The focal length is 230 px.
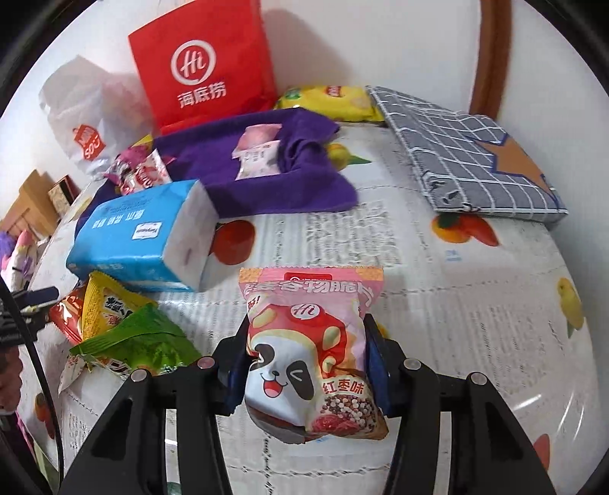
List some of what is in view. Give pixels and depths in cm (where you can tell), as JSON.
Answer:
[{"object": "fruit-print tablecloth", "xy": [456, 324], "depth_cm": 14.3}, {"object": "grey checked fabric bag", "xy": [475, 152], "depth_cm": 25.8}, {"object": "red paper bag", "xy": [205, 64]}, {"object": "yellow chip bag", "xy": [327, 101], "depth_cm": 33.2}]

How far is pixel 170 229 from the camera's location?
0.143m

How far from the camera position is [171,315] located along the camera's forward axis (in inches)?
6.53

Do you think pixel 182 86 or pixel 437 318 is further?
pixel 182 86

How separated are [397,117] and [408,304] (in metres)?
0.247

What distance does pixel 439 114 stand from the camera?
341 millimetres

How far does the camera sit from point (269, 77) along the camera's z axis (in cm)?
31.1

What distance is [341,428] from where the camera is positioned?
0.064m

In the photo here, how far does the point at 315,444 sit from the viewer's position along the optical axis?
10.5cm

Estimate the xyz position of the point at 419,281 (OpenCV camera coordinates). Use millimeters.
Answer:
(85, 17, 167)

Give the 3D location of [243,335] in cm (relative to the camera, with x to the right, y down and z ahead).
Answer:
(-2.7, 3.1, 9.1)

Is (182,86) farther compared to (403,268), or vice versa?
(182,86)

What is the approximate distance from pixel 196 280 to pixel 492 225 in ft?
0.964

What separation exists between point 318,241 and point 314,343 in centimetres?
12.6

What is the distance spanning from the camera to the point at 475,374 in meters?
0.061

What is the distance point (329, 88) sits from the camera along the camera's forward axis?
348mm

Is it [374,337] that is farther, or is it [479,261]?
[479,261]

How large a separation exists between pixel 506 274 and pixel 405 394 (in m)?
0.181
